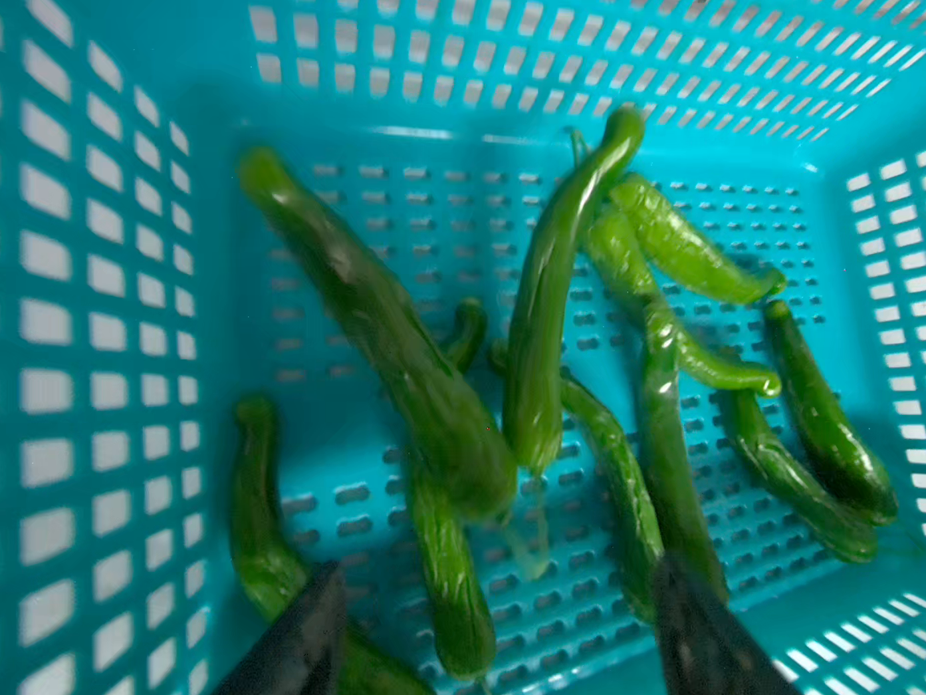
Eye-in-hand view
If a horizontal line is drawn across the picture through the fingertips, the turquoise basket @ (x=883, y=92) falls above it.
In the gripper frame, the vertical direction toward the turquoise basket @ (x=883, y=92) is up.
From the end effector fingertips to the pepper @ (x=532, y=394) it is 0.05 metres.
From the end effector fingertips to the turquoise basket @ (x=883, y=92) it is 0.24 metres.
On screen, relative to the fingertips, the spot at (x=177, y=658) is lower.
